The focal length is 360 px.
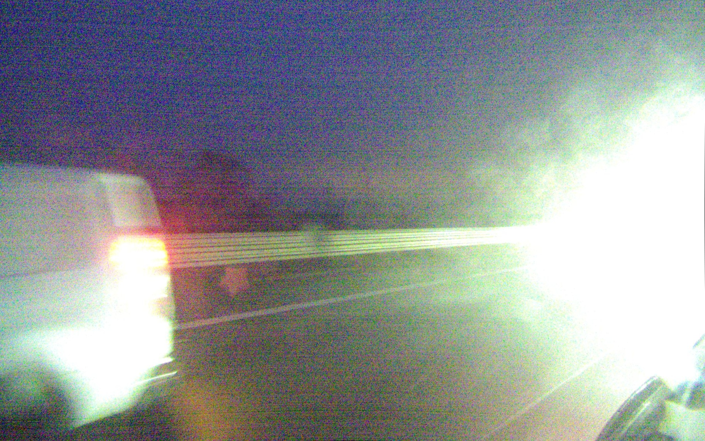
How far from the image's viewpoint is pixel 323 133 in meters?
2.23

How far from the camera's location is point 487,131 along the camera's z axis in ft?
8.81

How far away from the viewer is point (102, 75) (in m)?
2.11

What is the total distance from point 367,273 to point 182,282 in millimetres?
4577

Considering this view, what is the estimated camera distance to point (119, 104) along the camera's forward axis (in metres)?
2.24

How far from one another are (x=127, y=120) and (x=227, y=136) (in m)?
0.63

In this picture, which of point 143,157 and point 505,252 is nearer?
point 143,157

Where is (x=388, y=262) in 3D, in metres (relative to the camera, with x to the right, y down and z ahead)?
(1.34, 1.47, 12.03)

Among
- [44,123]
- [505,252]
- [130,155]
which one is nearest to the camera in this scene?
[44,123]

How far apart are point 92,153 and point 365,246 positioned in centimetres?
971

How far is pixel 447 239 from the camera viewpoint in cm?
1426

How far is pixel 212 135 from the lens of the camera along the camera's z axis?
8.37ft

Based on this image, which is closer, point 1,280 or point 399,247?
point 1,280

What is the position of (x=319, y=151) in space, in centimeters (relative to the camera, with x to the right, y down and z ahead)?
(-22, -49, 284)

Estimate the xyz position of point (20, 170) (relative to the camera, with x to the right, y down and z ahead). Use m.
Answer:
(-1.80, -0.24, 2.01)

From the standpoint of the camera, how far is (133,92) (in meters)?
2.22

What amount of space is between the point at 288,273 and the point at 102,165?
7534 millimetres

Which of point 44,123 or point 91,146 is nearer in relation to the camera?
point 44,123

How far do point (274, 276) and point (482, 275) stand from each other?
17.4 feet

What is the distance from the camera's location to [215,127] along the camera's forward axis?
8.46 ft

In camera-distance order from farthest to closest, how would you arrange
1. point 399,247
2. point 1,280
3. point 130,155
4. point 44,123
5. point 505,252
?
1. point 505,252
2. point 399,247
3. point 130,155
4. point 44,123
5. point 1,280

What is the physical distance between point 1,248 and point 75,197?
41cm

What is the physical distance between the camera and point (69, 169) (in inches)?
84.6
